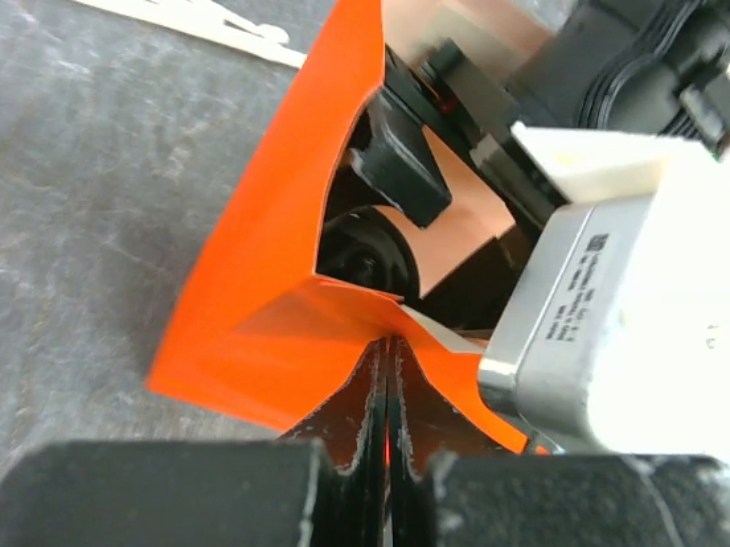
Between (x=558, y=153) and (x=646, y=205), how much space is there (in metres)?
0.03

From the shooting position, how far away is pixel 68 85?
357mm

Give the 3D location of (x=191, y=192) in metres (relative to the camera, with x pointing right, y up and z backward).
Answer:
(-0.123, 0.058, -0.376)

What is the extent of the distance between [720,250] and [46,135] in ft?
1.26

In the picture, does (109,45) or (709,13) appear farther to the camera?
(109,45)

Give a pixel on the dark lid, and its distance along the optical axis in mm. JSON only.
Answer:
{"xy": [366, 251], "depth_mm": 234}

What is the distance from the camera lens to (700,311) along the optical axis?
0.229ft

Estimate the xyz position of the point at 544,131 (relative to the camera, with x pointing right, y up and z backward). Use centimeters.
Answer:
(3.6, 2.9, -10.3)

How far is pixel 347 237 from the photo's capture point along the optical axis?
23.2 centimetres

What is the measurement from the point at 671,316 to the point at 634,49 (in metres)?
0.09

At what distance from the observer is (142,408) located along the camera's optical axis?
1.095 ft

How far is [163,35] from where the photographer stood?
1.285 ft

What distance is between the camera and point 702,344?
2.75 inches

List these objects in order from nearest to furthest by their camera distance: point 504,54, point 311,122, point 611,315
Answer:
point 611,315 < point 311,122 < point 504,54

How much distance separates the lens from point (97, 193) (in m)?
0.35

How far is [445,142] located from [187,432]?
272 mm

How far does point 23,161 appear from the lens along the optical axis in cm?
33.7

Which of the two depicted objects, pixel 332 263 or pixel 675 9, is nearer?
pixel 675 9
